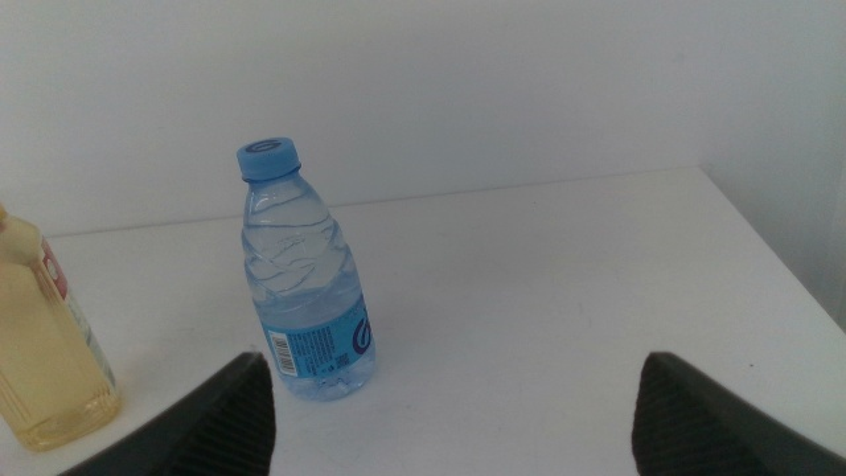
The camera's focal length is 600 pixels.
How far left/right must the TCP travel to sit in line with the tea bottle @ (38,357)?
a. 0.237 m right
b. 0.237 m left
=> b
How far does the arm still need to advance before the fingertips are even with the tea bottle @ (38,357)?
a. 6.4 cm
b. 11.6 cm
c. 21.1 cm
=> c
